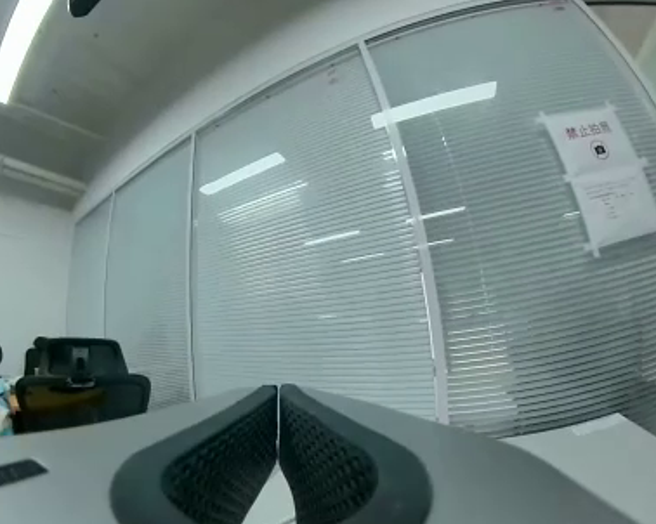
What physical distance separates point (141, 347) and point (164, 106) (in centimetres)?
183.1

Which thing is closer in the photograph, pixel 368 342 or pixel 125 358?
pixel 368 342

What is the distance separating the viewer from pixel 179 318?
47.81 inches

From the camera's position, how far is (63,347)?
616 mm

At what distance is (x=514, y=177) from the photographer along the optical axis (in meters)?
0.760

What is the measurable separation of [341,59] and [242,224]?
91.9 cm

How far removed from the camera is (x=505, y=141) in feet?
2.558

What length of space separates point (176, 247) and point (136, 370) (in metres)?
0.849

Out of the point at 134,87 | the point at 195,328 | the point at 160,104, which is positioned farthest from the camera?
the point at 134,87

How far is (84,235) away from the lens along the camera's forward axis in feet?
6.471

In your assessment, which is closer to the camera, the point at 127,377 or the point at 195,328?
the point at 127,377

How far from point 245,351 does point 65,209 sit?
10.329 ft

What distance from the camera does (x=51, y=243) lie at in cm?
195.0

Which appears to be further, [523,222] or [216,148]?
[216,148]

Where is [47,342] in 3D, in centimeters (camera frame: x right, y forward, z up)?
(-97.2, 59.1, -29.3)

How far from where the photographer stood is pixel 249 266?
108.9 cm

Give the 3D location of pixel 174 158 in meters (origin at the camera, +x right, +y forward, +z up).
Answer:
(-0.985, 1.472, 0.691)

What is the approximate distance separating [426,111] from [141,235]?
1757mm

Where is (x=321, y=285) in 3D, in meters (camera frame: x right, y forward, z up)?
(-0.021, 0.949, -0.084)

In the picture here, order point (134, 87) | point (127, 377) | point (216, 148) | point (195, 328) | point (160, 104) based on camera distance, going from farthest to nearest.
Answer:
1. point (134, 87)
2. point (160, 104)
3. point (216, 148)
4. point (195, 328)
5. point (127, 377)

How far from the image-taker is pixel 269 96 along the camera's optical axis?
1217 mm

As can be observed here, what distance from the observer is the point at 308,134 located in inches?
42.55

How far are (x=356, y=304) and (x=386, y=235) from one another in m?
0.253
